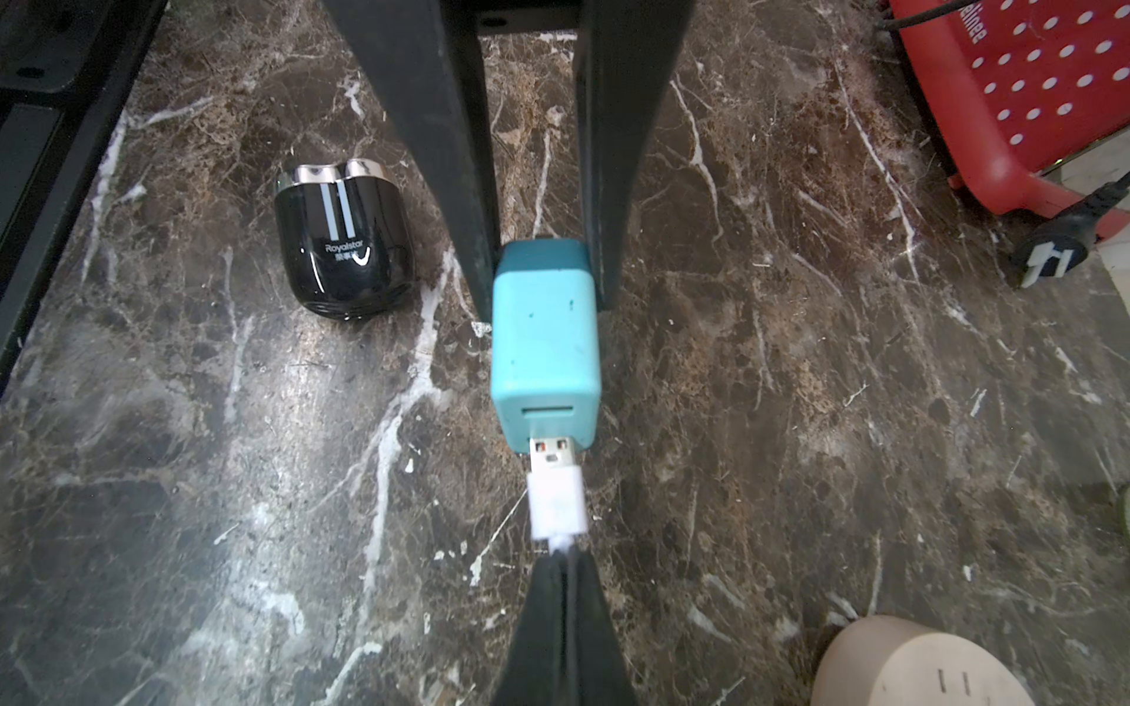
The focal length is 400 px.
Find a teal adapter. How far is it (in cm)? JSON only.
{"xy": [547, 351], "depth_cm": 8.8}
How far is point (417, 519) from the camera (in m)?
0.18
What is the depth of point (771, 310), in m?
0.25
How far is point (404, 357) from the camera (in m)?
0.20
